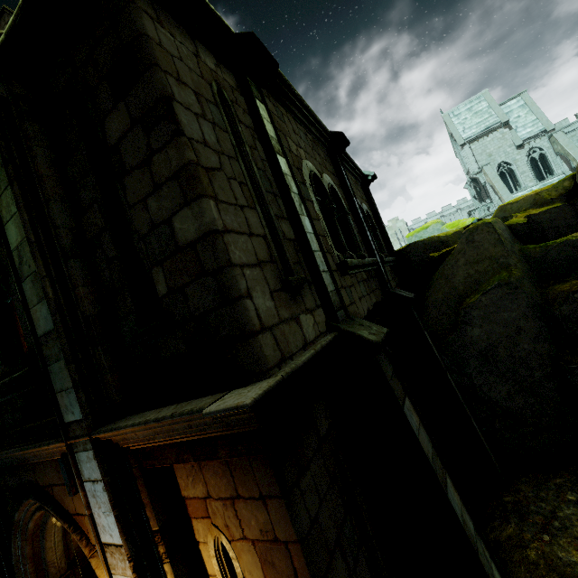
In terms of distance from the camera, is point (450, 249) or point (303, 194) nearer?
point (303, 194)

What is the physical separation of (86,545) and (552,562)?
7014mm

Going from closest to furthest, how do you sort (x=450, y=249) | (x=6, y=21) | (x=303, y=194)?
1. (x=303, y=194)
2. (x=6, y=21)
3. (x=450, y=249)

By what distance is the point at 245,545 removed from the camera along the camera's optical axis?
8.87ft

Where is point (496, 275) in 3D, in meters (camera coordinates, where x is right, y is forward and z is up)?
(5.56, 7.75, 0.38)

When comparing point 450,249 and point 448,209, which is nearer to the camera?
point 450,249

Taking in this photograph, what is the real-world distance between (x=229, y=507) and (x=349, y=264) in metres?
3.37

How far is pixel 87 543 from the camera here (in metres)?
3.44

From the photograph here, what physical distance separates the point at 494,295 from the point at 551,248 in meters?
2.07

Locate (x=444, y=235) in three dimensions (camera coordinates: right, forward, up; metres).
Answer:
(5.57, 10.34, 1.92)

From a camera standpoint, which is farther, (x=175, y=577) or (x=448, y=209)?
(x=448, y=209)

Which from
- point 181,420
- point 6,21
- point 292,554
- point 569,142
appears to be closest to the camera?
point 181,420

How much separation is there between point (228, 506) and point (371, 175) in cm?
1055

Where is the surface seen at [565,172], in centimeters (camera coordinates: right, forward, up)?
(3170, 3309, 1339)

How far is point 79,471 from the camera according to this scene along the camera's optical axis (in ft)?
10.0

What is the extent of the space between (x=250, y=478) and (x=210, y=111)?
12.0 ft

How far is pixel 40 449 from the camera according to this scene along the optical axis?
11.3ft

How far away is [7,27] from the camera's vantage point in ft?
9.82

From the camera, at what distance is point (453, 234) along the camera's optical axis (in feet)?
34.1

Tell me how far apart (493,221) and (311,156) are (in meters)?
6.05

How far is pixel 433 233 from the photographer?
52.2 feet

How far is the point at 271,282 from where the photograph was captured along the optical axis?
9.53 feet

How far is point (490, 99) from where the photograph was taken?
36.5 meters
